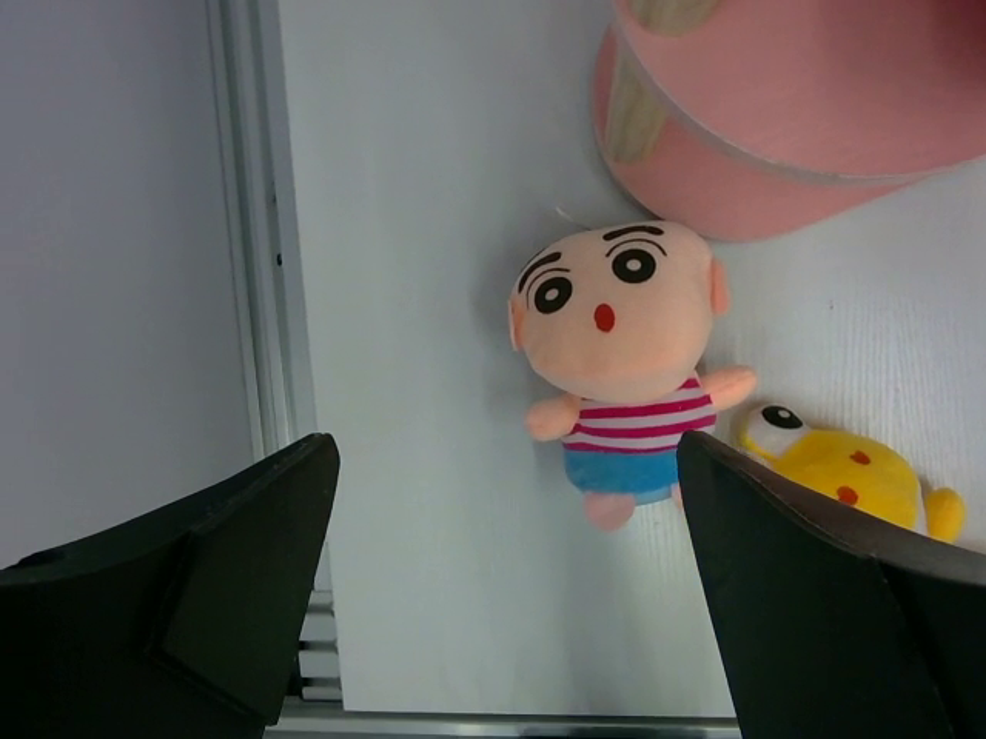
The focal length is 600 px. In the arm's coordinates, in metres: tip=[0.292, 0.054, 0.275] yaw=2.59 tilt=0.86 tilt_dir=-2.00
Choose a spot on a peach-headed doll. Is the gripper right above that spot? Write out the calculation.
Peach-headed doll: at (613, 307)
Going straight down, the gripper lands at: (558, 397)
Gap right in the image ~ 0.031 m
Gap up in the image ~ 0.049 m
Image right, in the arm's axes = (cos(yaw), sin(yaw)) = (cos(2.59), sin(2.59)) = (-0.852, 0.524)
Image up, in the arm's axes = (-sin(yaw), cos(yaw)) = (-0.524, -0.852)
Move = gap right * image right + gap up * image up = 0.031 * (-0.852, 0.524) + 0.049 * (-0.524, -0.852) = (-0.052, -0.026) m
New position = tip + move = (0.292, 0.054) + (-0.052, -0.026) = (0.240, 0.028) m
Length of the move = sqrt((-0.052)**2 + (-0.026)**2) = 0.058 m
Lined up (within 0.02 m)? 0.058 >= 0.02, so no
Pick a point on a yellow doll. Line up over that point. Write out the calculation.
Yellow doll: at (857, 470)
Going straight down, the gripper lands at: (558, 397)
Gap right in the image ~ 0.158 m
Gap up in the image ~ -0.038 m
Image right, in the arm's axes = (cos(yaw), sin(yaw)) = (cos(2.59), sin(2.59)) = (-0.852, 0.524)
Image up, in the arm's axes = (-sin(yaw), cos(yaw)) = (-0.524, -0.852)
Move = gap right * image right + gap up * image up = 0.158 * (-0.852, 0.524) + (-0.038) * (-0.524, -0.852) = (-0.115, 0.115) m
New position = tip + move = (0.292, 0.054) + (-0.115, 0.115) = (0.177, 0.169) m
Length of the move = sqrt((-0.115)**2 + 0.115**2) = 0.163 m
Lined up before the move (within 0.02 m)? 0.163 >= 0.02, so no
